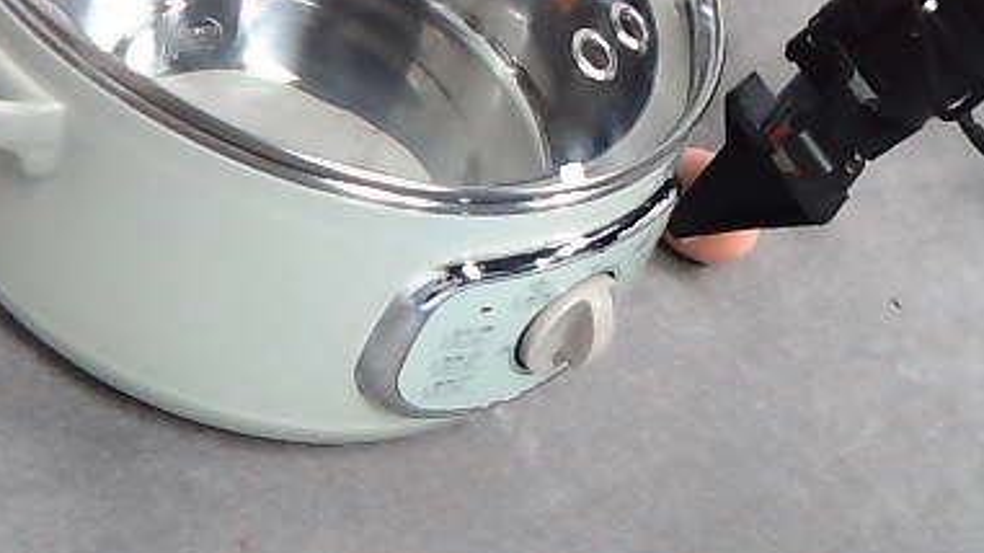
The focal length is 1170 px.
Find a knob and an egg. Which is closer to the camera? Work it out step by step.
Knob: at (574, 329), depth ≈ 36.0 cm
Egg: at (724, 246), depth ≈ 52.6 cm
Compare the depths: 36.0 < 52.6
Closer: knob
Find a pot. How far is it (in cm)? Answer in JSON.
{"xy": [298, 104], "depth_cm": 47.9}
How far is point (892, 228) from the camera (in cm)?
60.8
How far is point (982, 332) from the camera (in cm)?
58.9
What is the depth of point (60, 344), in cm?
35.9
